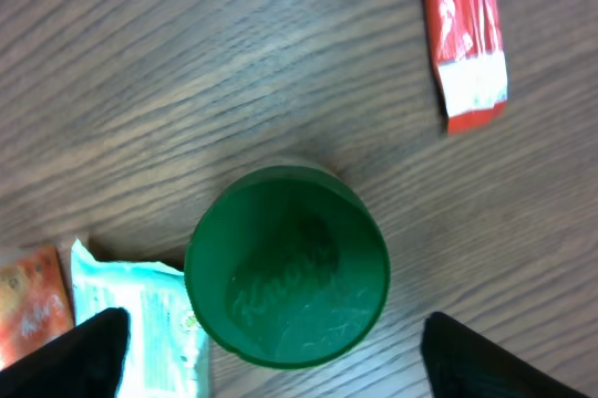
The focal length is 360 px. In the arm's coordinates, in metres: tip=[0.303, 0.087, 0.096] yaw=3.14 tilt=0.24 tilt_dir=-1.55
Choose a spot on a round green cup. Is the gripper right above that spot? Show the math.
Round green cup: pixel (287, 259)
Where the gripper would land: (278, 301)
Gap right in the picture ≈ 0.003 m
Gap up in the picture ≈ 0.014 m
Picture right, in the arm's axes = (cos(yaw), sin(yaw)) = (cos(3.14), sin(3.14)) = (-1.000, 0.002)
Picture up, in the arm's axes = (-sin(yaw), cos(yaw)) = (-0.002, -1.000)
Move = gap right × picture right + gap up × picture up = 0.003 × (-1.000, 0.002) + 0.014 × (-0.002, -1.000) = (-0.003, -0.014) m
Goal = tip + move = (0.303, 0.087) + (-0.003, -0.014) = (0.300, 0.073) m
Length of the move = √((-0.003)² + (-0.014)²) = 0.014 m
Lined up (within 0.02 m)? 0.014 < 0.02, so yes
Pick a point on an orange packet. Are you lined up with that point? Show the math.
Orange packet: pixel (1, 313)
Where the gripper would land: (278, 301)
Gap right in the picture ≈ -0.125 m
Gap up in the picture ≈ -0.030 m
Picture right, in the arm's axes = (cos(yaw), sin(yaw)) = (cos(3.14), sin(3.14)) = (-1.000, 0.002)
Picture up, in the arm's axes = (-sin(yaw), cos(yaw)) = (-0.002, -1.000)
Move = gap right × picture right + gap up × picture up = -0.125 × (-1.000, 0.002) + (-0.030) × (-0.002, -1.000) = (0.125, 0.030) m
Goal = tip + move = (0.303, 0.087) + (0.125, 0.030) = (0.428, 0.117) m
Length of the move = √(0.125² + 0.030²) = 0.129 m
Lined up (within 0.02 m)? 0.129 ≥ 0.02, so no
